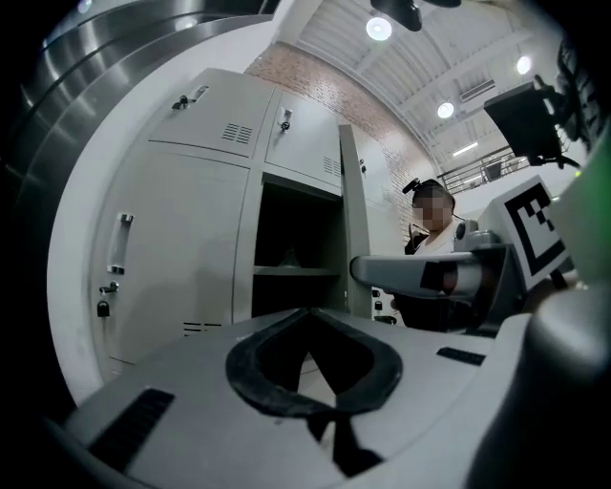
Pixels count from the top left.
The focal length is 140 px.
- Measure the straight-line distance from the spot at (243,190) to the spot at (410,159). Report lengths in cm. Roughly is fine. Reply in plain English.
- ~336 cm
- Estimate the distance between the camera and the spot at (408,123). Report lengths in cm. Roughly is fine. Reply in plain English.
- 311 cm or so.
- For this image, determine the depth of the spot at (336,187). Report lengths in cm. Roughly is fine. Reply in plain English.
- About 40 cm.
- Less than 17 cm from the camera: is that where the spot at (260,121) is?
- No.
